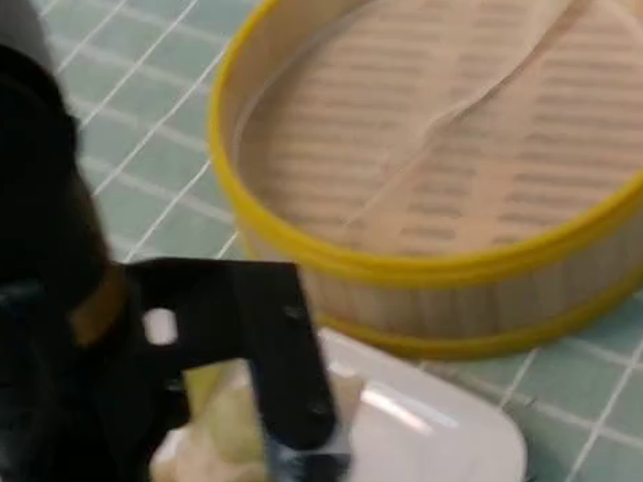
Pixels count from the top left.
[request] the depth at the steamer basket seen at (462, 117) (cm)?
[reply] 67.4 centimetres
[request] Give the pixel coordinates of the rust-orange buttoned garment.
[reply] no rust-orange buttoned garment in this image
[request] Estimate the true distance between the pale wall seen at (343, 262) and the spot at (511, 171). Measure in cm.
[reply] not visible
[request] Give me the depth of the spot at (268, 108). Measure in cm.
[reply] 70.1 centimetres
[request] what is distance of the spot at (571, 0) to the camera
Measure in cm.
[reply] 69.9 centimetres
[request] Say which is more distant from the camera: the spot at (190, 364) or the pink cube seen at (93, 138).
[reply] not in view
